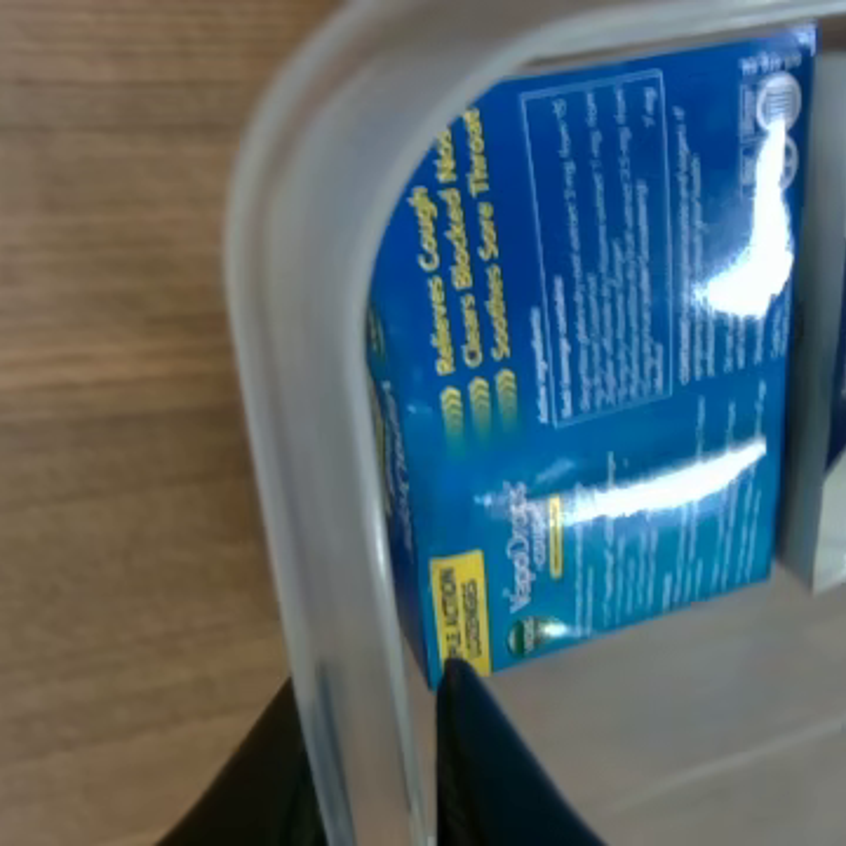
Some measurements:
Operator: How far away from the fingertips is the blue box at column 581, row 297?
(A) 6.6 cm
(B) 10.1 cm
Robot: (A)
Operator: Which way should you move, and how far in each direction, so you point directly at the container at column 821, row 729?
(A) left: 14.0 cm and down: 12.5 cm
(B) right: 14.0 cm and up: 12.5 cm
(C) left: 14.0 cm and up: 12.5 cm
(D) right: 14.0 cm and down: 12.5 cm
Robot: (D)
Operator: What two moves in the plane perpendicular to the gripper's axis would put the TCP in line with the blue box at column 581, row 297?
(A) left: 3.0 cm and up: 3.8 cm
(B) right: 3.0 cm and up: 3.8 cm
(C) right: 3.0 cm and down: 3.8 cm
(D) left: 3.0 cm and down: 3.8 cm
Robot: (B)
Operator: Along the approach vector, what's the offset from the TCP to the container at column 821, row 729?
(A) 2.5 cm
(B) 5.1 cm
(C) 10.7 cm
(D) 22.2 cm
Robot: (C)
